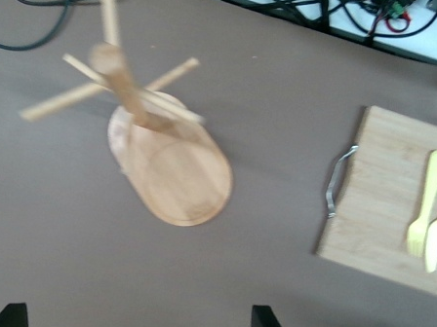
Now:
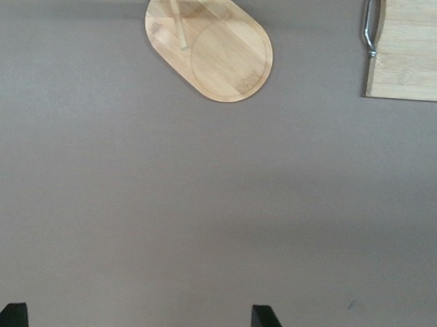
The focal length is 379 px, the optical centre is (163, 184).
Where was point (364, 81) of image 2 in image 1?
[317, 240]
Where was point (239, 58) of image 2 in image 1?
[196, 184]
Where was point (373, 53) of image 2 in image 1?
[331, 214]
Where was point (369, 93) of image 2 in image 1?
[319, 254]
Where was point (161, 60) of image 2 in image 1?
[117, 164]
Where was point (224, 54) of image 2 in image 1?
[182, 176]
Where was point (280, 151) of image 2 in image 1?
[217, 288]
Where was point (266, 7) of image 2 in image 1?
[235, 140]
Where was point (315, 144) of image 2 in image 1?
[255, 290]
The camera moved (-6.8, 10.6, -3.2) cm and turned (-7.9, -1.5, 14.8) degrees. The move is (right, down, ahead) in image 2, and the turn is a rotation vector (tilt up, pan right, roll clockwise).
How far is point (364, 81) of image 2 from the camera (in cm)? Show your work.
Same point in image 1: (317, 240)
Lens distortion: small
With the camera's turn undone = (317, 240) rotated by (7.9, 1.5, -14.8) degrees = (331, 146)
Parallax in y = 146 − 81 = 65 px
Pixels from centre = 146 − 184 = -38 px
Depth = (focal length × move down − pixels from centre × move ahead) ÷ parallax = (379 × 10.6 − (-38) × (-3.2)) ÷ 65 = (4017.4 − 121.6) ÷ 65 = 3895.8 ÷ 65 = 59.9 cm
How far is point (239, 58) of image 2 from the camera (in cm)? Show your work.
Same point in image 1: (196, 184)
Lens distortion: small
With the camera's turn undone = (196, 184) rotated by (7.9, 1.5, -14.8) degrees = (198, 122)
Parallax in y = 122 − 58 = 64 px
Pixels from centre = 122 − 184 = -62 px
Depth = (focal length × move down − pixels from centre × move ahead) ÷ parallax = (379 × 10.6 − (-62) × (-3.2)) ÷ 64 = (4017.4 − 198.4) ÷ 64 = 3819 ÷ 64 = 59.7 cm
